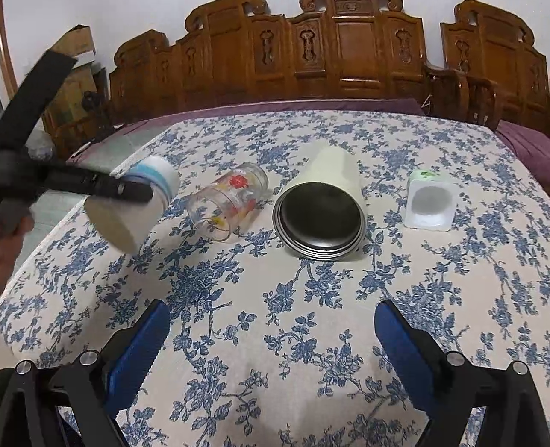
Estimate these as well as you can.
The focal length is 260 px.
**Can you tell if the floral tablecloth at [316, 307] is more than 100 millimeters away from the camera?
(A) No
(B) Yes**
B

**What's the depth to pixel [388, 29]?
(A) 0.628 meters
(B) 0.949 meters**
B

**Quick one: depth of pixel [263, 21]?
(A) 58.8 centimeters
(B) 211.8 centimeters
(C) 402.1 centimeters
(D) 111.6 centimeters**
D

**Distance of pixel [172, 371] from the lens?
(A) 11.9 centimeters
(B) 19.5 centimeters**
B

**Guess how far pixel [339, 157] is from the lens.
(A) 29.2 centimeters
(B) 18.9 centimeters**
A

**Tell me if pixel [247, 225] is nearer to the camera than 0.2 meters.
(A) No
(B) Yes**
A

